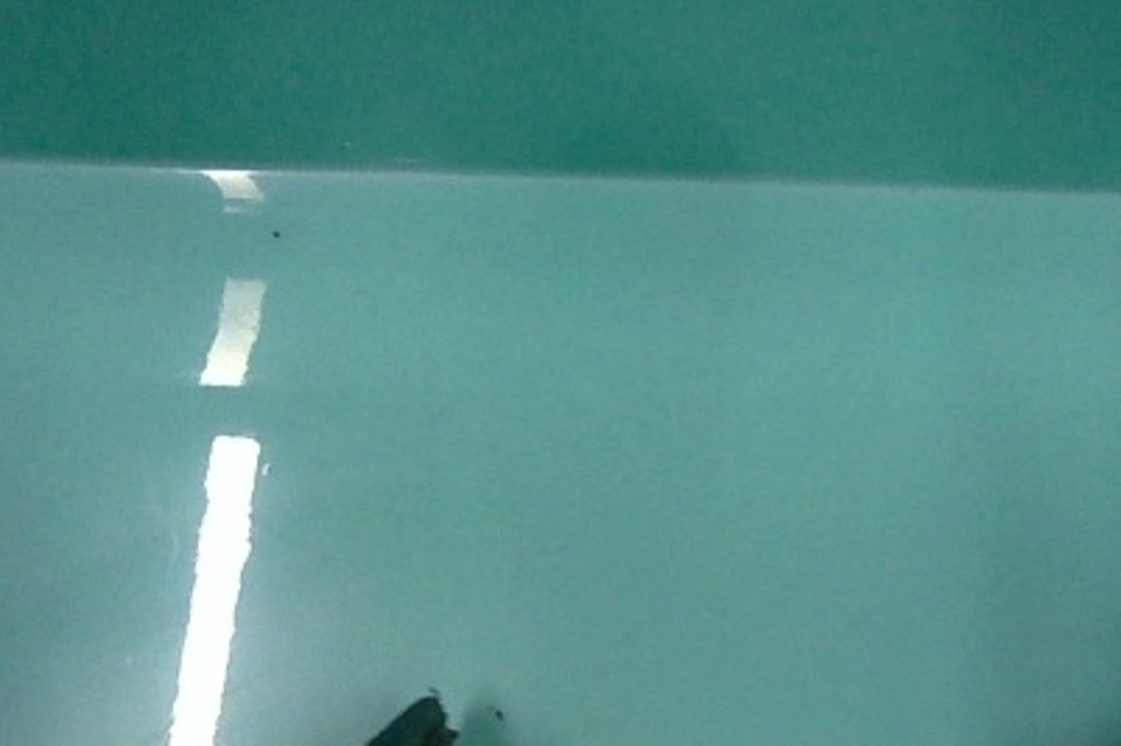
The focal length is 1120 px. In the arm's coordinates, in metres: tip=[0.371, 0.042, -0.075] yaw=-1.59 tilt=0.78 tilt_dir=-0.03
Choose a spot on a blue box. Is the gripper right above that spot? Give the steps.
Blue box: at (711, 434)
Where the gripper would land: (817, 743)
Gap right in the picture ≈ -0.011 m
Gap up in the picture ≈ 0.030 m
Picture right, in the arm's axes = (cos(yaw), sin(yaw)) = (cos(-1.59), sin(-1.59)) = (-0.019, -1.000)
Picture up, in the arm's axes = (-sin(yaw), cos(yaw)) = (1.000, -0.019)
Move = gap right · picture right + gap up · picture up = -0.011 · (-0.019, -1.000) + 0.030 · (1.000, -0.019) = (0.030, 0.010) m
Goal = tip + move = (0.371, 0.042) + (0.030, 0.010) = (0.401, 0.052) m
Length of the move = √(0.030² + 0.010²) = 0.032 m
Lined up (within 0.02 m)? 0.032 ≥ 0.02, so no
